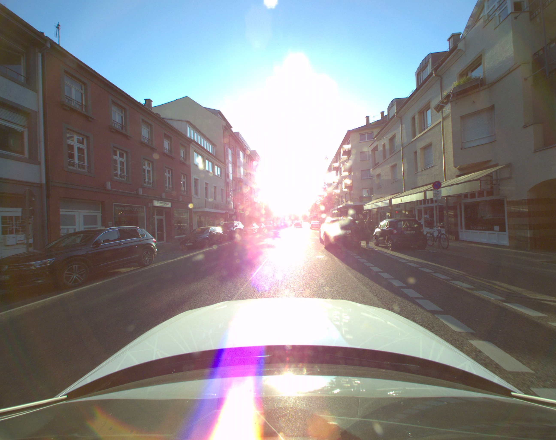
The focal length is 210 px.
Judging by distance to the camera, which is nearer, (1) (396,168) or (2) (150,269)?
(2) (150,269)

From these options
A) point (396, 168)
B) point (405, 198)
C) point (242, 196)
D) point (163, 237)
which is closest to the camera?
point (405, 198)

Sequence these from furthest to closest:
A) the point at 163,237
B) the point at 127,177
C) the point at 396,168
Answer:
1. the point at 396,168
2. the point at 163,237
3. the point at 127,177

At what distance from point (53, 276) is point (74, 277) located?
546mm

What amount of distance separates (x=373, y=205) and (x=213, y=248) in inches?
669

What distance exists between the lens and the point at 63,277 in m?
5.57

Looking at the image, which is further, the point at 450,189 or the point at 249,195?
the point at 249,195

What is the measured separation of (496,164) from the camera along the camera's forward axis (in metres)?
9.85

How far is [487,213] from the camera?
34.9 feet

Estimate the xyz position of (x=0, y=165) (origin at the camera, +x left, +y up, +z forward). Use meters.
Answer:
(10.38, 1.92, 7.66)

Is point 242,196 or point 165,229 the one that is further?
point 242,196

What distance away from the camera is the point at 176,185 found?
1844 cm

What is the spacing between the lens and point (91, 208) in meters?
11.2

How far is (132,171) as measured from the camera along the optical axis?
1373 cm

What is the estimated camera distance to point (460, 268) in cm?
629

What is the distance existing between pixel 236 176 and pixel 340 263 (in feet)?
103

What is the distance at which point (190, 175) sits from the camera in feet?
68.7

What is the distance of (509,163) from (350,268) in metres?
8.83

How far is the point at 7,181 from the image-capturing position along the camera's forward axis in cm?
779

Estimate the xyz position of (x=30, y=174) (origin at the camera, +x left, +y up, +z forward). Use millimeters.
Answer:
(10289, 1767, 8507)

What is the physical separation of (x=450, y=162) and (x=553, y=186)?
15.0 ft

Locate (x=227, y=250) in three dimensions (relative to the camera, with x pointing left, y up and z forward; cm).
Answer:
(313, -179, 1200)

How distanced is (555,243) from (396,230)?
230 inches
